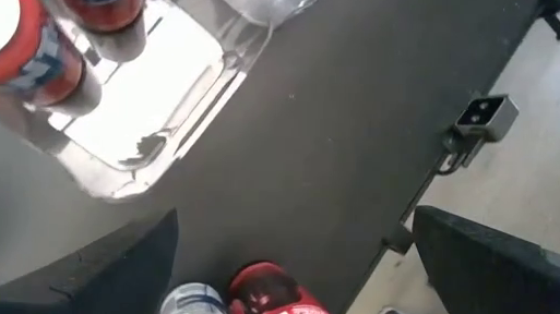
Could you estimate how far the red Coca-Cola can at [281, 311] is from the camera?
0.239 metres
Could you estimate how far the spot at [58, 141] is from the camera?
0.285 metres
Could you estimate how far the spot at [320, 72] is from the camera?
0.361 metres
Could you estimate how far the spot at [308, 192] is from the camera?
0.361 metres
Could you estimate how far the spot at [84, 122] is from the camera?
0.291 metres
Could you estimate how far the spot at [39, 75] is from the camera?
0.203 metres
